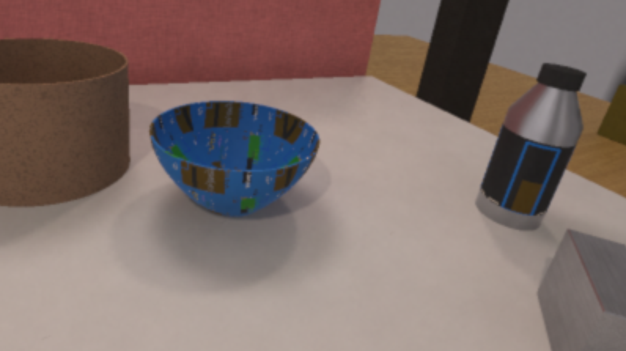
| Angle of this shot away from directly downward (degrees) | 61° |
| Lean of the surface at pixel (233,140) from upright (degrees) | 34° |
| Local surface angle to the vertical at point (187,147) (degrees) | 34° |
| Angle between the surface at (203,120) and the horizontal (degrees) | 68° |
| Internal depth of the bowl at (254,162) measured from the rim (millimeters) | 52 mm |
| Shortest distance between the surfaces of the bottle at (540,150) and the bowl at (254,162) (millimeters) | 151 mm |
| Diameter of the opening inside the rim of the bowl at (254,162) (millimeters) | 118 mm |
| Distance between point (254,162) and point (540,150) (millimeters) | 224 mm |
